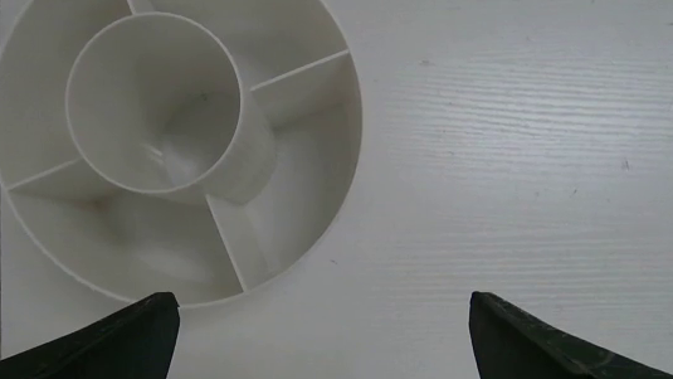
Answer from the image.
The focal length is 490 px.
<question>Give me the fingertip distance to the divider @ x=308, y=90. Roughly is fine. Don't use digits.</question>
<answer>eleven centimetres</answer>
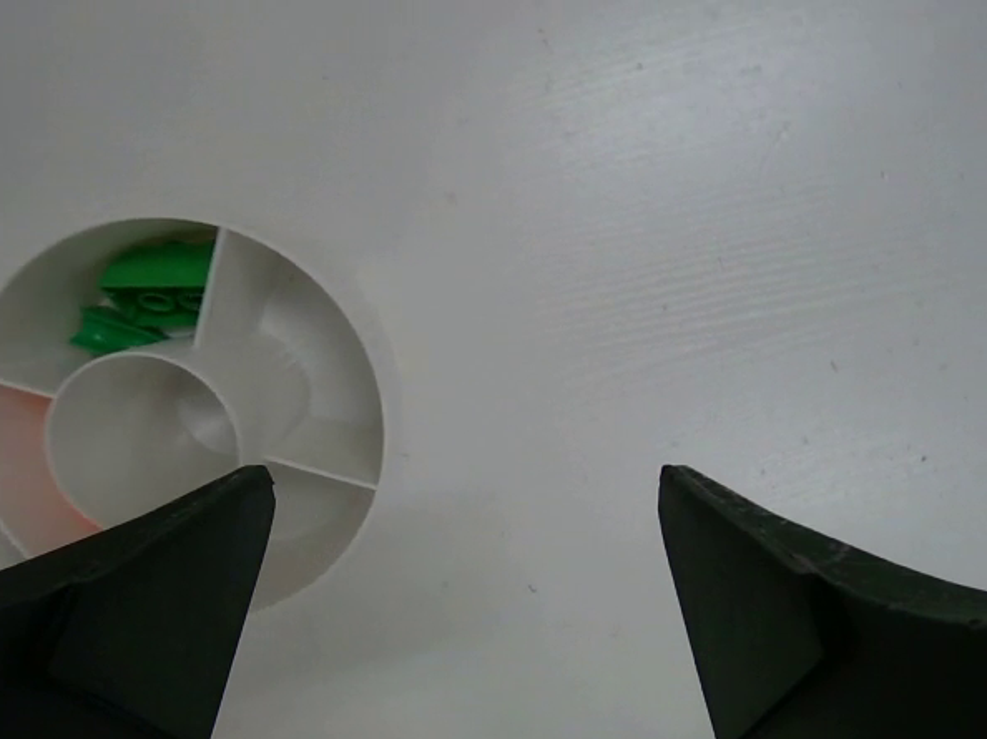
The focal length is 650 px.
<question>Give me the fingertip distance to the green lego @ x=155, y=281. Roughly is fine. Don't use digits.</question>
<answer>seventeen centimetres</answer>
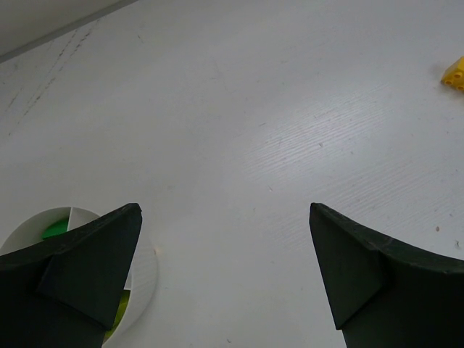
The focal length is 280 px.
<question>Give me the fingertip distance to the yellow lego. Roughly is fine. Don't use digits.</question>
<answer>thirty-nine centimetres</answer>
